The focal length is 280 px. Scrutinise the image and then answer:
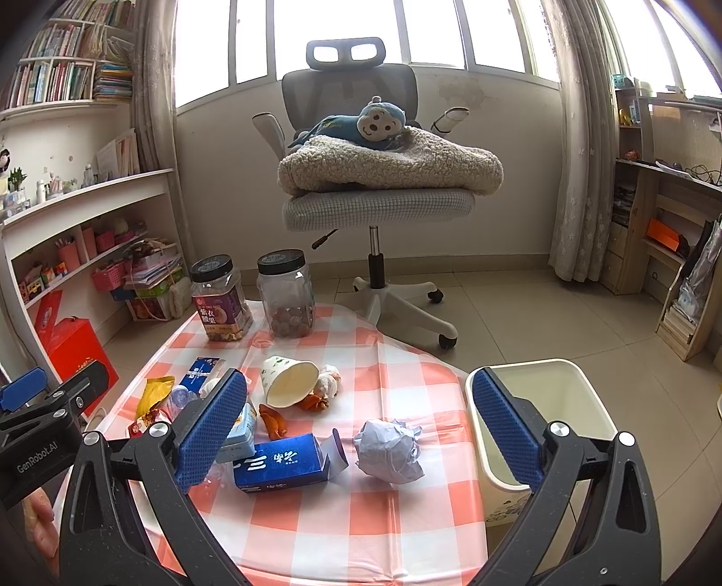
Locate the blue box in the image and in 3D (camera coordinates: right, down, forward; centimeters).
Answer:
(280,464), at (-8.8, 18.7, 25.5)

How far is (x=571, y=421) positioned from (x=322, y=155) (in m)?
0.724

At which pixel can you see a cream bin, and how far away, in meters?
(550, 405), 0.406 meters

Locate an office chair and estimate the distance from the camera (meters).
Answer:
(379, 202), 0.560 meters

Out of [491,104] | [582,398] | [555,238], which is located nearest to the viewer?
[582,398]

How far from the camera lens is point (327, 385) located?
383mm

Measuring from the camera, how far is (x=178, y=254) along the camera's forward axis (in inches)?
49.87

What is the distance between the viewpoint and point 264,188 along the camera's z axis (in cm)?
126.2

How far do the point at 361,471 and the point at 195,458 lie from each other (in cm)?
27.4

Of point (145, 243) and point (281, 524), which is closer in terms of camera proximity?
point (281, 524)

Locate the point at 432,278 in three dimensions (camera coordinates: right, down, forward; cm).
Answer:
(35.5, -7.9, 136.0)

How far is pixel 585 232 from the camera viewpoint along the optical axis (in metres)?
0.989

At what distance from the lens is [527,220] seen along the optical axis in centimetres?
127.7

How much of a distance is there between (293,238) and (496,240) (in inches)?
41.87

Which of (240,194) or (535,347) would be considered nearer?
(535,347)

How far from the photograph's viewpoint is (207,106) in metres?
1.050

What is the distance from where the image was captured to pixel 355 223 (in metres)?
0.575

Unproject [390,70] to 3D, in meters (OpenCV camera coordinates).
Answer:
(0.115, -0.886, 0.829)

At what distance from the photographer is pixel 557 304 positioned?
1033 millimetres

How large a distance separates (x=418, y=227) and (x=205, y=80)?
145.0cm

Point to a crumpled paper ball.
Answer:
[391, 450]
